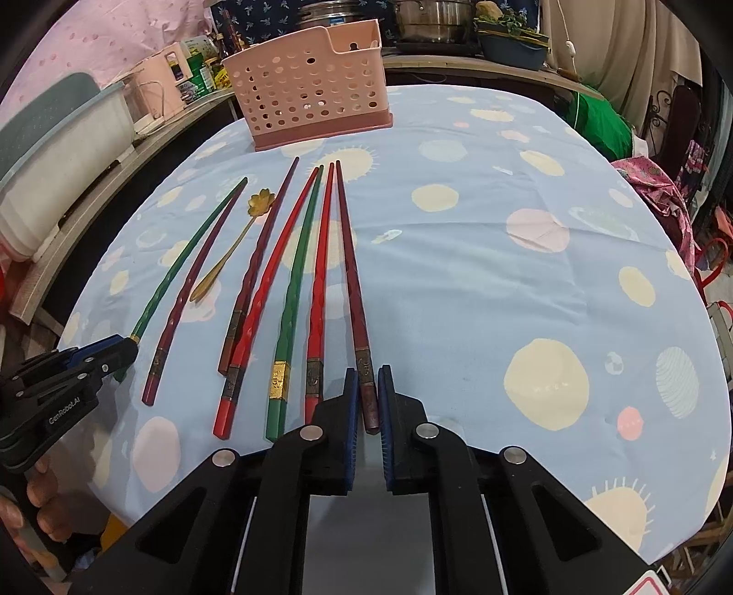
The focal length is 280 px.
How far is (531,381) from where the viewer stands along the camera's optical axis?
114 mm

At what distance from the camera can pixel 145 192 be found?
20.43 inches

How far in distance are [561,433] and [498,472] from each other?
0.229 feet

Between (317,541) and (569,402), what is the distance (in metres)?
0.129

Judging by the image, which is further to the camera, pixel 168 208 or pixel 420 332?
pixel 168 208

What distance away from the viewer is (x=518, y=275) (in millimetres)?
147

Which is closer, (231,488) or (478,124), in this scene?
(231,488)

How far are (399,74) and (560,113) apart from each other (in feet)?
1.877

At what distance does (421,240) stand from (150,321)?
0.211 meters

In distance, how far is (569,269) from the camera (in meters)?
0.143

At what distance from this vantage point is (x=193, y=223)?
24.0cm

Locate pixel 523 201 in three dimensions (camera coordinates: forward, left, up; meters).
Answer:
(0.181, -0.118, 0.081)

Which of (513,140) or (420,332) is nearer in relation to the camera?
(420,332)

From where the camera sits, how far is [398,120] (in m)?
0.298

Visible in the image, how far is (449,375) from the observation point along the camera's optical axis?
0.404 feet

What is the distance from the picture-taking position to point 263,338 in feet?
0.493

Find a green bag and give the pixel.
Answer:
(600, 124)

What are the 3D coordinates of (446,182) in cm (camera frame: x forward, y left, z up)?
(20.4, -6.2, 9.9)
